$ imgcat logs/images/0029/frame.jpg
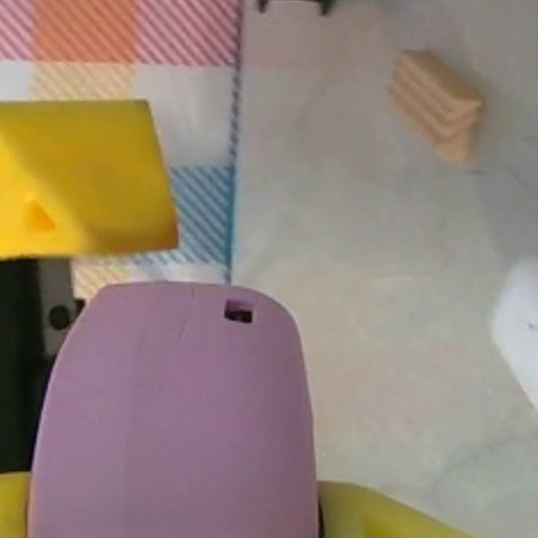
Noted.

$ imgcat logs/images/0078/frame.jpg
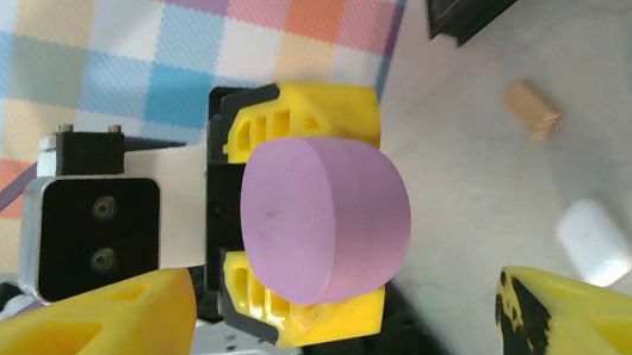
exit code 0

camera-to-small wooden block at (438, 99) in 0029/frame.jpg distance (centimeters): 39
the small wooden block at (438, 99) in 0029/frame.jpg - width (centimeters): 3
